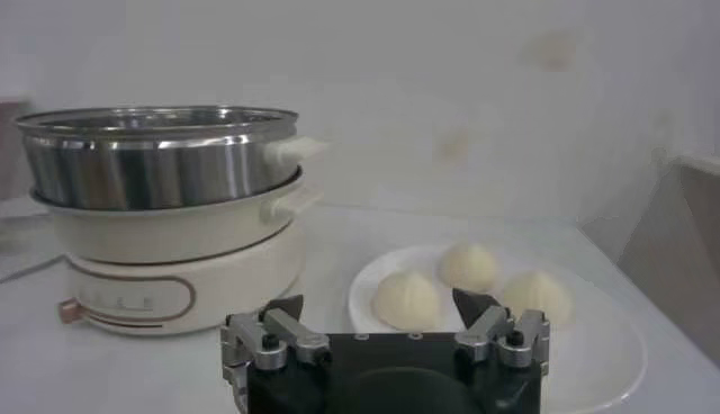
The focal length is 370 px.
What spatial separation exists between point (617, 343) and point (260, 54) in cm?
75.6

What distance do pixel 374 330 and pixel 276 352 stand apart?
0.26 metres

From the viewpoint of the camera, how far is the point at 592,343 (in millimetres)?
388

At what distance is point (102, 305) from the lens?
37.8cm

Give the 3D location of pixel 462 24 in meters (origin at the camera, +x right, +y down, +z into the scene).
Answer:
(0.181, -0.342, 0.665)

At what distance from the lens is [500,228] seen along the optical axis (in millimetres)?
716

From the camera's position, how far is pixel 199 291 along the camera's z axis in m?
0.38

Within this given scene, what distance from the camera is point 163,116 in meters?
0.57

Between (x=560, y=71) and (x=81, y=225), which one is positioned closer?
(x=81, y=225)

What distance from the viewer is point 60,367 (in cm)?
36.4

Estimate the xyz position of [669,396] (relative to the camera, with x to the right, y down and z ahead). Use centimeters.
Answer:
(28.0, 16.6, 33.5)

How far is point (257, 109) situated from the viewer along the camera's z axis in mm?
556

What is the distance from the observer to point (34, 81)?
0.85m

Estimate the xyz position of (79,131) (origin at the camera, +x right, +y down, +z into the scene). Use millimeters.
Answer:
(-249, -73, 321)

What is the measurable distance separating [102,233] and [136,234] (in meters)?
0.03

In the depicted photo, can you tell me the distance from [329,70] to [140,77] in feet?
1.41

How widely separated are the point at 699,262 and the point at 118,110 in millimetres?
1050

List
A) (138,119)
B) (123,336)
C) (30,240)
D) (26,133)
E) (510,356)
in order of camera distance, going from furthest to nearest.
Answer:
1. (30,240)
2. (138,119)
3. (123,336)
4. (26,133)
5. (510,356)

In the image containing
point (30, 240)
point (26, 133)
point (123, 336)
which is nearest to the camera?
point (26, 133)

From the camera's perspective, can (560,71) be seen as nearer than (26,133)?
No

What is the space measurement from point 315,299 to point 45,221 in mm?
616

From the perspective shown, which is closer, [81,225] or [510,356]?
[510,356]

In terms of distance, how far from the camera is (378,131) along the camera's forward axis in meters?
0.75
